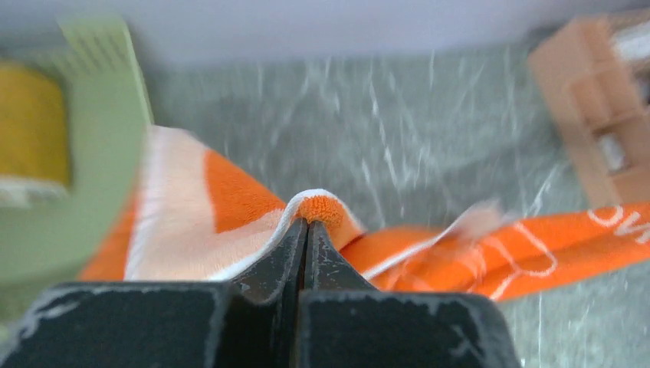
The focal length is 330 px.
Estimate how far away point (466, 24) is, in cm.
50.9
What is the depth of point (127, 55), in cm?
38.9
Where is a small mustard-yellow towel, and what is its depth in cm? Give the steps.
Pixel: (34, 166)
Endpoints: (34, 71), (34, 202)
Apparent span = 202 - 71 = 131 px
True span ~ 14.3 cm
Distance from the camera = focal length * true span / apparent span = 330 * 14.3 / 131 = 36.0 cm
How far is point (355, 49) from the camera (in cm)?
50.2
